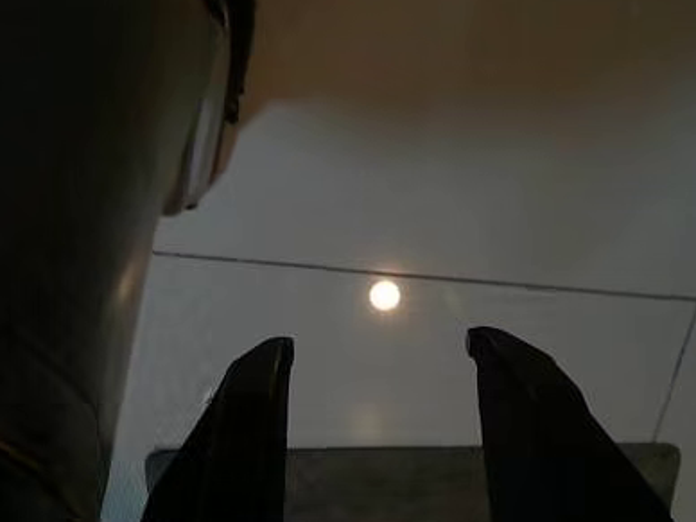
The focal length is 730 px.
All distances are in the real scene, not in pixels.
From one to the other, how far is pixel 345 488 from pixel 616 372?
30.2 centimetres

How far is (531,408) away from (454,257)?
58.1cm

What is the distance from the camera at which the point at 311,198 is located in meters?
0.64

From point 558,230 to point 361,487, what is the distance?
1.117 feet

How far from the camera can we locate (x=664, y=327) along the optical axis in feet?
2.29

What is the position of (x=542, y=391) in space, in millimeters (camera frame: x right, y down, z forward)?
(24, 16, 90)

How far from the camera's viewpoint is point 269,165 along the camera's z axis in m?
0.62

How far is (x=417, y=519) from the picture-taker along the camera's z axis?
2.593ft

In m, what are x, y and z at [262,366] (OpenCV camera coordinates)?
(-0.012, 0.014, 0.097)

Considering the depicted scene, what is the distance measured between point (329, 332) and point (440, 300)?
0.11 meters

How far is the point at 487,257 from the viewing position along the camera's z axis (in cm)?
66.4

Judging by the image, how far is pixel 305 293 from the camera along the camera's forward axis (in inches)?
26.57

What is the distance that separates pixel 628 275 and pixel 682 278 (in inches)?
2.00

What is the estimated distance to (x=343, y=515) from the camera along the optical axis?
30.99 inches

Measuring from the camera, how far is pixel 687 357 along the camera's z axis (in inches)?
28.01

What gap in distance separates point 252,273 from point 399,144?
0.18 metres

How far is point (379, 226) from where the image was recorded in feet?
2.13

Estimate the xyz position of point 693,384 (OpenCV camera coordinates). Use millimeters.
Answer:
(341, 122, 724)
